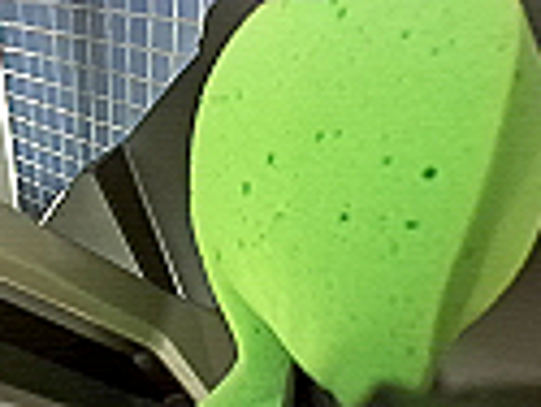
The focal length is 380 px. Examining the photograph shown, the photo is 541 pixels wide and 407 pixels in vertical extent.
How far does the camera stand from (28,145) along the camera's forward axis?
91.7 centimetres

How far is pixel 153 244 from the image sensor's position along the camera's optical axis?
402 mm

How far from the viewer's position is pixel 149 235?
15.89 inches

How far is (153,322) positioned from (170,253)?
0.197 meters

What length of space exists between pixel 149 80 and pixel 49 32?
282 mm

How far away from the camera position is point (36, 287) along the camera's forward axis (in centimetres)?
18.0

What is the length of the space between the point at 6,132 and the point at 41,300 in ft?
3.173

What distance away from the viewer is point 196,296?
0.378 meters

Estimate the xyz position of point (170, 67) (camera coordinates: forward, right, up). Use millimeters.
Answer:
(642, -169, 232)

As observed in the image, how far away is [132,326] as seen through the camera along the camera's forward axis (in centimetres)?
19.8

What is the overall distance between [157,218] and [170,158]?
0.224 ft

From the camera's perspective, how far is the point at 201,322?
0.219 meters

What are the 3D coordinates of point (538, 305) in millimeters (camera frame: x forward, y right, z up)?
(199, 141, -54)

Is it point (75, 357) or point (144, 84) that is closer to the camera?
point (75, 357)

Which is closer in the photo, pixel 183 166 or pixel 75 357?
pixel 75 357

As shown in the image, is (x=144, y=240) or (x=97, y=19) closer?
(x=144, y=240)

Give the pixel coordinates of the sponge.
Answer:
[370,197]

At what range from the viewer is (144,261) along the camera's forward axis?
0.393 meters
